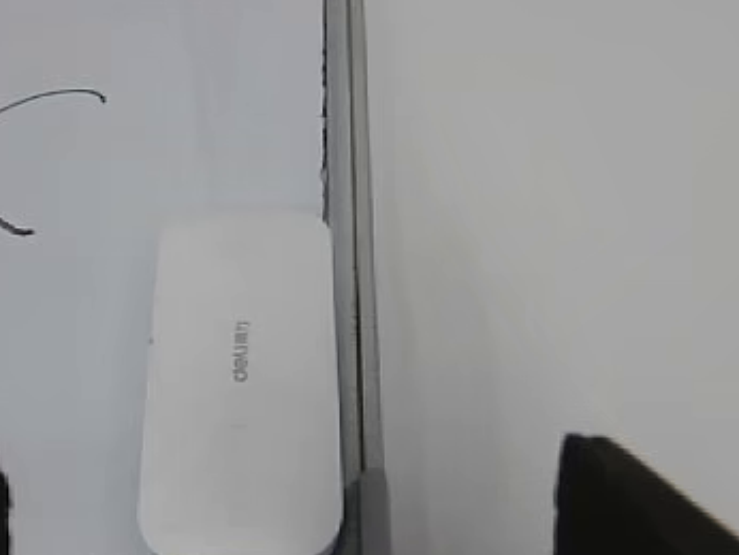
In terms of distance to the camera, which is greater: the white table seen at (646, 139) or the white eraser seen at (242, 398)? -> That would be the white table.
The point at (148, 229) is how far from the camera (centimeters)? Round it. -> 41 centimeters, roughly.
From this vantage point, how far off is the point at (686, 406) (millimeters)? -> Looks like 379 millimeters.
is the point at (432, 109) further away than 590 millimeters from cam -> no
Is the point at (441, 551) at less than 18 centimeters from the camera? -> no
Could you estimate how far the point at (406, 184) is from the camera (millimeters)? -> Close to 432 millimeters.
